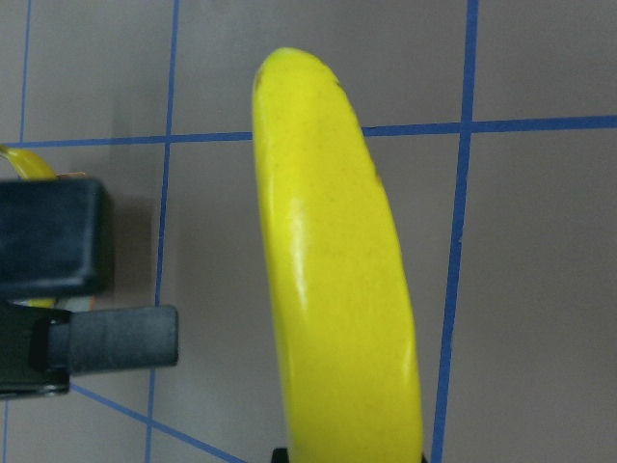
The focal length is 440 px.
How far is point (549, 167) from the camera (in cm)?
37.4
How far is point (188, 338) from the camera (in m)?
0.59
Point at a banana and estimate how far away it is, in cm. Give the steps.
Pixel: (339, 294)
Endpoints: (267, 265), (399, 249)
Size in pixels = √((399 - 267)² + (265 - 249)²) = 133 px
Physical size ≈ 3.6 cm
Distance = focal length · physical size / size in pixels = 440 · 3.6 / 133 = 11.9 cm
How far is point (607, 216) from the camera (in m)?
0.35
